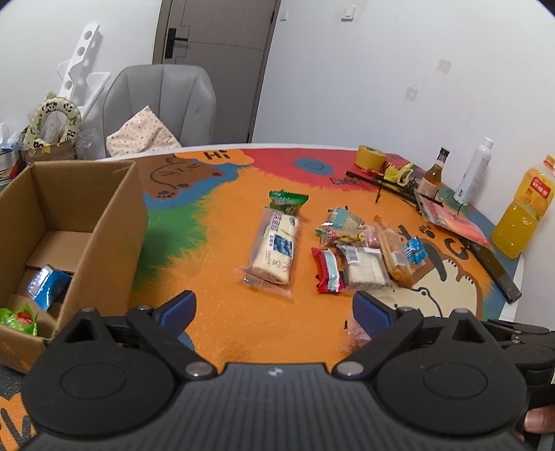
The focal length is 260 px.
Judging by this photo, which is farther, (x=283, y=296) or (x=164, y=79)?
(x=164, y=79)

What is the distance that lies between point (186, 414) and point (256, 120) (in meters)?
2.198

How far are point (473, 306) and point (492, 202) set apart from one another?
579 millimetres

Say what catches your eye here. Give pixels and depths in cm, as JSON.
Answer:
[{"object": "cardboard box", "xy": [104, 236], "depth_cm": 15.8}]

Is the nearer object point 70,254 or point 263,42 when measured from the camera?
point 70,254

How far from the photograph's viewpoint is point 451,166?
768mm

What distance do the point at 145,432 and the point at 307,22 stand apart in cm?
184.9

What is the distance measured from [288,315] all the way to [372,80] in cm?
116.4

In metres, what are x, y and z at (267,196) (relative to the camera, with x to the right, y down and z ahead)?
(-0.011, -0.060, 0.429)

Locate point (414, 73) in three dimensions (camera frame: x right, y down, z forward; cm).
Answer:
(57.1, -65.1, 79.4)

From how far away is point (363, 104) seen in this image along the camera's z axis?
1078 mm

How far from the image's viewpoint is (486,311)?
304mm

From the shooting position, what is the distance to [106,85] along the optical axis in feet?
4.167

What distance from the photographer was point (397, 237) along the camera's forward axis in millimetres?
345

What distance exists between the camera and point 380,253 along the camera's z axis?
0.320m

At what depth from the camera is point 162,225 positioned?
0.322 metres

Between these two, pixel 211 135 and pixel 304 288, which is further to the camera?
pixel 211 135

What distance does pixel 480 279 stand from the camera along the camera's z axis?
0.370 metres
